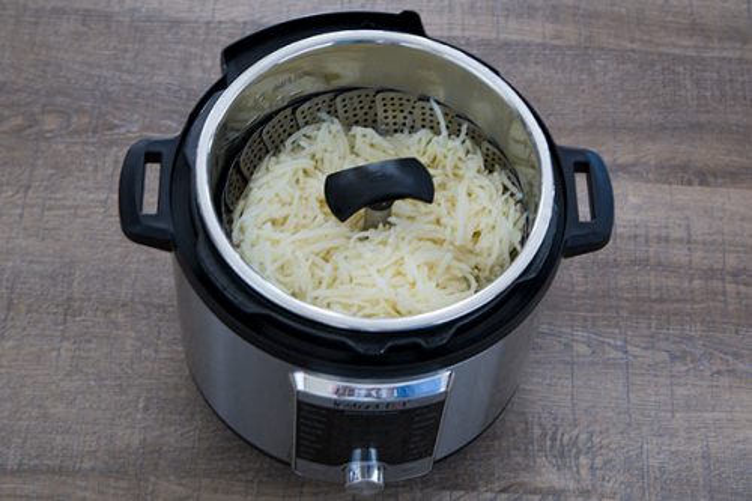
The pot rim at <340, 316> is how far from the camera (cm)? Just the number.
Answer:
112.4
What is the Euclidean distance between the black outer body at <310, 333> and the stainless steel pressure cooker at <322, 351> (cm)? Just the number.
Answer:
1.5
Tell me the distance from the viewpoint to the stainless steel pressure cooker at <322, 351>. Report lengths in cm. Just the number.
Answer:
113.6
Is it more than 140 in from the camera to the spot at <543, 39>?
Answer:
No.
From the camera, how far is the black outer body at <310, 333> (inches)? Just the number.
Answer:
44.5
